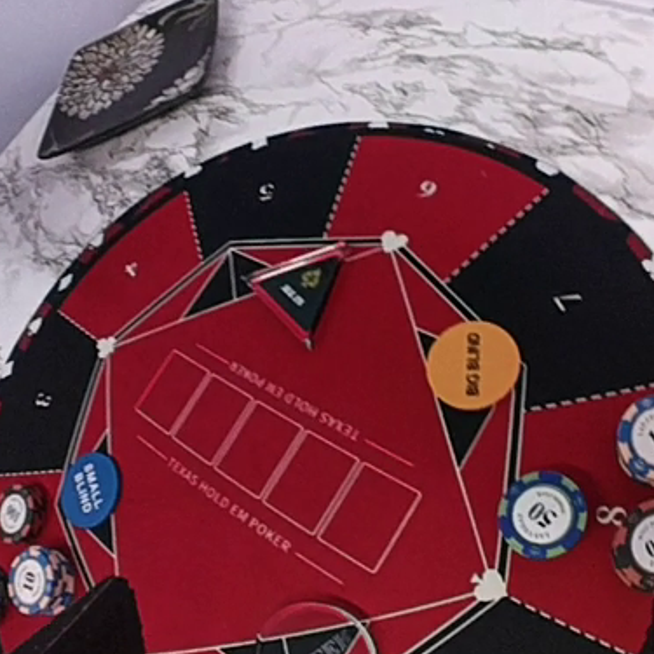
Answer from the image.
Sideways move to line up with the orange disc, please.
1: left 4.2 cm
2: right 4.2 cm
2
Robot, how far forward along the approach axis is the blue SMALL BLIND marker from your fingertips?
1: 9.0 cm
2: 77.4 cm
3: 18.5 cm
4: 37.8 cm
3
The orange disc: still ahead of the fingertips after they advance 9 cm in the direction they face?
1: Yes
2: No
1
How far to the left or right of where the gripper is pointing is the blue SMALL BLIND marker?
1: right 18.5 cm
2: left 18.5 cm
2
